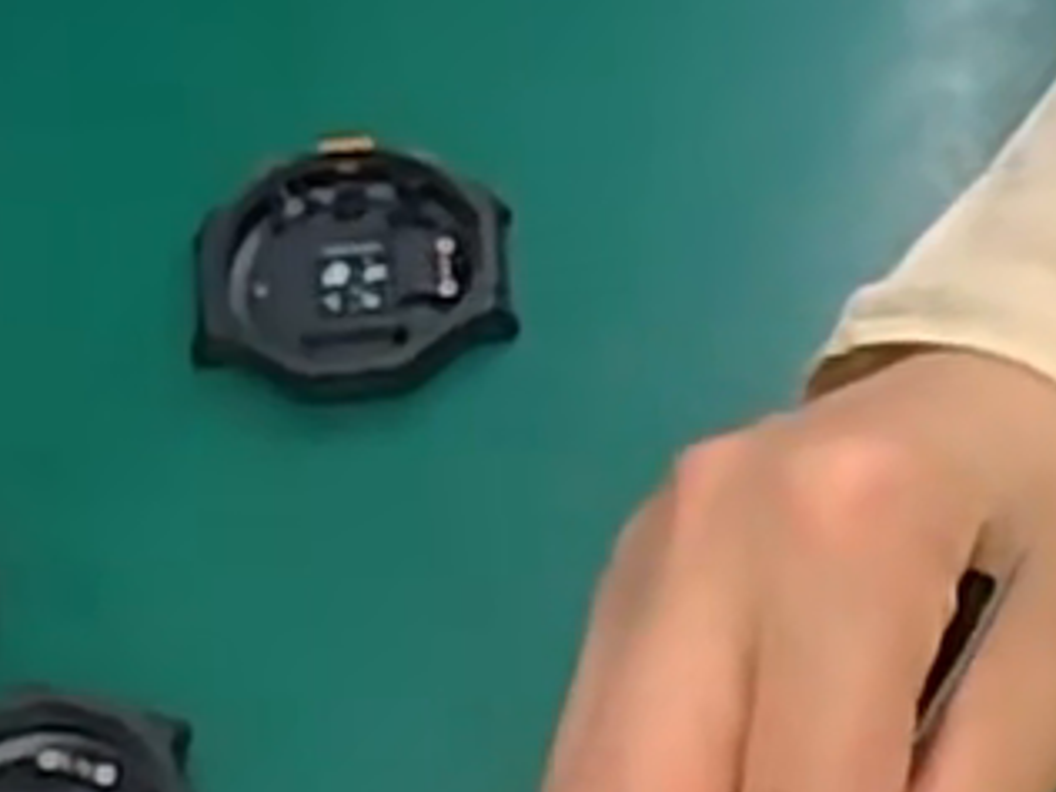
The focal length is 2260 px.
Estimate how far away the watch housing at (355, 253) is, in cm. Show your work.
Edge pixels: (192, 270), (510, 270)
Real size ~ 5.5 cm
Size in pixels = 510 - 192 = 318 px
Depth = focal length * real size / size in pixels = 2260 * 5.5 / 318 = 39.1 cm
